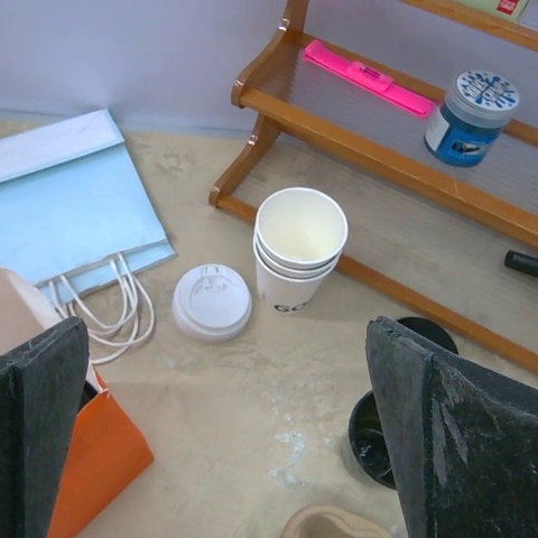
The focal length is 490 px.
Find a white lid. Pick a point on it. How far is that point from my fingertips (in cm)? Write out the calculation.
Where the fingertips would meet: pixel (226, 326), depth ≈ 15.0 cm
White lid: pixel (211, 294), depth ≈ 55.1 cm
Forward = object depth - fingertip depth = 55.1 - 15.0 = 40.1 cm
Right of the fingertips ≈ -2.2 cm
Down from the fingertips ≈ 0.4 cm
Distance = √(forward² + right² + down²) = √(40.1² + (-2.2)² + 0.4²) = 40.2 cm
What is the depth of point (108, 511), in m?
0.467
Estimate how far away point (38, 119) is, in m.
0.729
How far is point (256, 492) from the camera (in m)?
0.480
